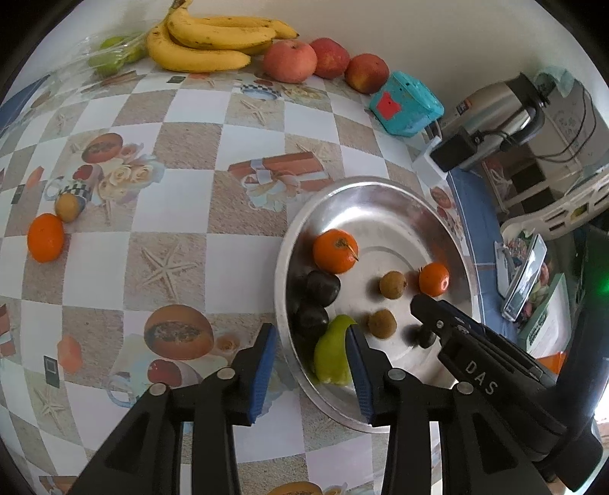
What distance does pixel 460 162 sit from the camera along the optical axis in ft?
0.820

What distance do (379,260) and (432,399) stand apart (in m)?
0.169

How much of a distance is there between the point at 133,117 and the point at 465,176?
0.561 metres

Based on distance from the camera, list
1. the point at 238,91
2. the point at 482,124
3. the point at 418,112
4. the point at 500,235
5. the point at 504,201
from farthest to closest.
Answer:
the point at 504,201, the point at 500,235, the point at 482,124, the point at 418,112, the point at 238,91

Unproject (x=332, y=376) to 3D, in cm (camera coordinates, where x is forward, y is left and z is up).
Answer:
(14.7, -1.6, -7.4)

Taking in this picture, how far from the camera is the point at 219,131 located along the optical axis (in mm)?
192

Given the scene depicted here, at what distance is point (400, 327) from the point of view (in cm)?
21.5

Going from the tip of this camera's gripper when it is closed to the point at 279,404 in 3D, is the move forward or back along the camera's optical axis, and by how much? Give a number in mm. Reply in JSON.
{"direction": "forward", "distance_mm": 25}

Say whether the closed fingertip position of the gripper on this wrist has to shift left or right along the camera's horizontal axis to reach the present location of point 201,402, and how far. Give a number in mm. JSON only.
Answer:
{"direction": "left", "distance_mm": 34}

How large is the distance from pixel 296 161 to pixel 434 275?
18.2cm

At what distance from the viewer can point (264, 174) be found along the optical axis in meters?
0.199

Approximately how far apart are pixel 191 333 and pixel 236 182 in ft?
0.424

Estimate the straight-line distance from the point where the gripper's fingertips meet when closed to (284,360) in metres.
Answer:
0.054

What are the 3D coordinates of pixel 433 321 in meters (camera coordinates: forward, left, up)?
(0.141, -0.085, -0.037)

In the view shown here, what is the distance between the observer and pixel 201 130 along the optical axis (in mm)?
185

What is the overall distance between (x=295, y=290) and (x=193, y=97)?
0.799 ft

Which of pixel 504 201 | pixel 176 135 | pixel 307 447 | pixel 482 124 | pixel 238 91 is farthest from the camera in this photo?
pixel 504 201

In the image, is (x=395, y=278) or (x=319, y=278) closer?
(x=319, y=278)

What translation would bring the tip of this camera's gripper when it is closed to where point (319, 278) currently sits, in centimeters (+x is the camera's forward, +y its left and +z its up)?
(4.3, -0.9, 2.7)

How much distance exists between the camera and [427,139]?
0.351 meters

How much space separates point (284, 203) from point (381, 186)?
95 millimetres

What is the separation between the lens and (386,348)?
0.667ft

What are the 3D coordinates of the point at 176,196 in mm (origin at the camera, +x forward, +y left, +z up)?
(165, 109, 59)

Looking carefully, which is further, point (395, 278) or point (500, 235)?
point (500, 235)

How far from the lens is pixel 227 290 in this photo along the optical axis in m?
0.165

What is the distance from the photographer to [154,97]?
0.170 m

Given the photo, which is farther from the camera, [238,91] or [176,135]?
[238,91]
